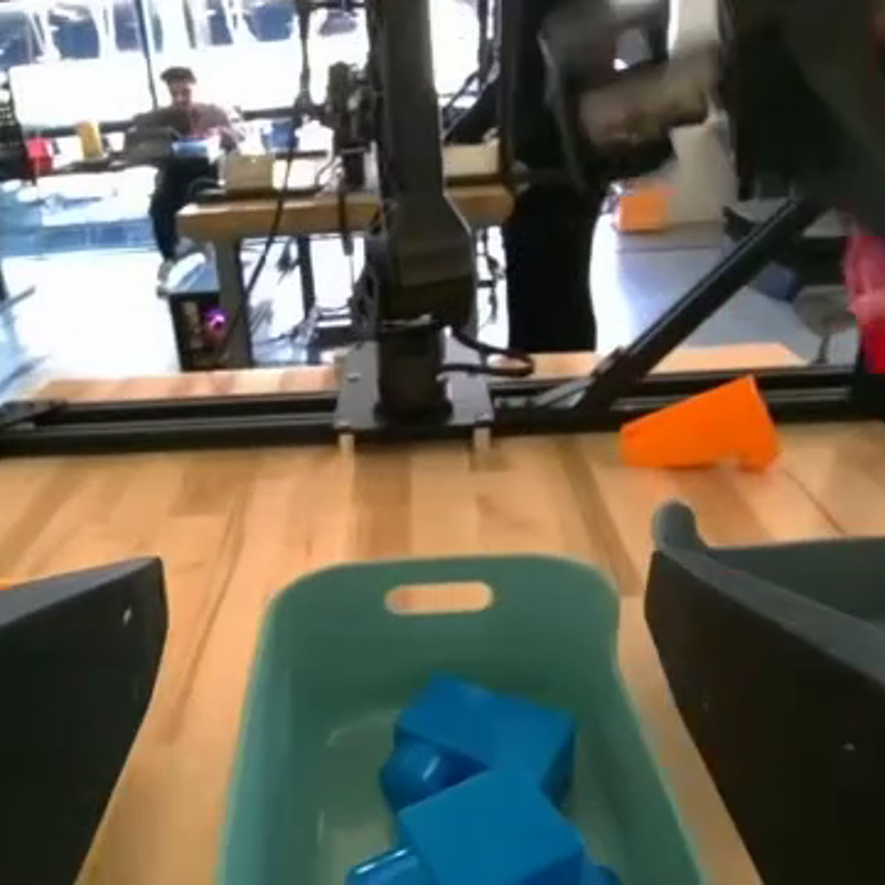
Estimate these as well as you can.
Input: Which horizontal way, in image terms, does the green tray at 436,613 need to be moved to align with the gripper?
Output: left
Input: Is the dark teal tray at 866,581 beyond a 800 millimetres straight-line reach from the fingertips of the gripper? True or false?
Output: False.
